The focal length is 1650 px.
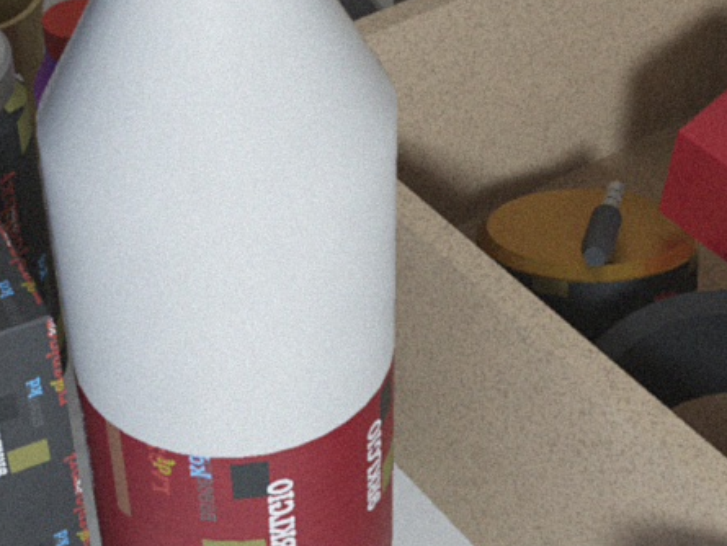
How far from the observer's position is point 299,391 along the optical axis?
1.340 ft

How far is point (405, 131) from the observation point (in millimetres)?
667

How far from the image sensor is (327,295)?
15.49 inches

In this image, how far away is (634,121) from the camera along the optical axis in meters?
0.757

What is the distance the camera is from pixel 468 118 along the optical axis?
686 mm

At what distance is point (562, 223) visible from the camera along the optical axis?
65.2cm

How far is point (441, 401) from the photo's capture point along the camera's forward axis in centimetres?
57.0

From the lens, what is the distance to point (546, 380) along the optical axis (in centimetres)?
50.6
